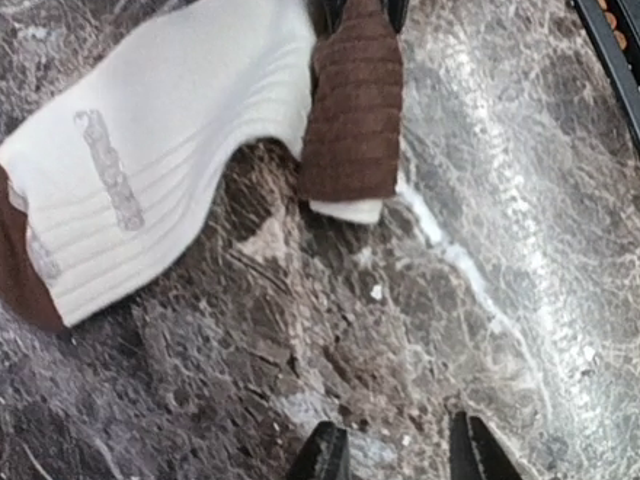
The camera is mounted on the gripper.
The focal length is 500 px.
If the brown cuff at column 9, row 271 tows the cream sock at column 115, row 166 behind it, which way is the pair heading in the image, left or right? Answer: Left
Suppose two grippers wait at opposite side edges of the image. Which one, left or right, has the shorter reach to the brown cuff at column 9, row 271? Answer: Left
